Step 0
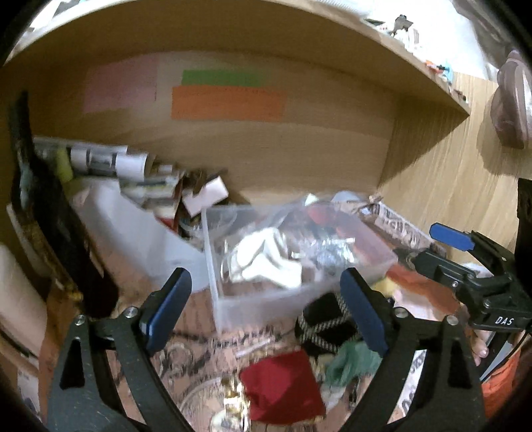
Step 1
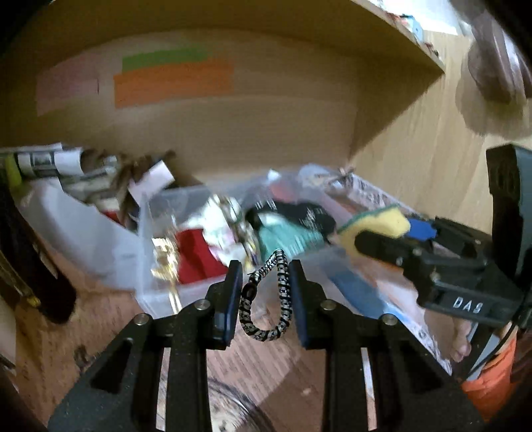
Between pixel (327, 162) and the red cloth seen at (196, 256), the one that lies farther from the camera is pixel (327, 162).
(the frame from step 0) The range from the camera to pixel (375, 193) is 529 mm.
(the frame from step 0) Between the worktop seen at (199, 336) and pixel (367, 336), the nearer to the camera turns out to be pixel (367, 336).
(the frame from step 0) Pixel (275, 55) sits 277 mm from the camera.
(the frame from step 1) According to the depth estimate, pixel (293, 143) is 421 mm from the camera.
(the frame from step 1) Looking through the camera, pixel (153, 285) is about 144 mm away.
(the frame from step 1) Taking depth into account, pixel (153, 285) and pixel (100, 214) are 154 mm apart.
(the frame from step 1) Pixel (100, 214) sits 207 mm from the camera.
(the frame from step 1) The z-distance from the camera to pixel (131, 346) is 52 mm.
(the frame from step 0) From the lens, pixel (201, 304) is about 239 mm away.
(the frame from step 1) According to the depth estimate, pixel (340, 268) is 251 mm from the camera.
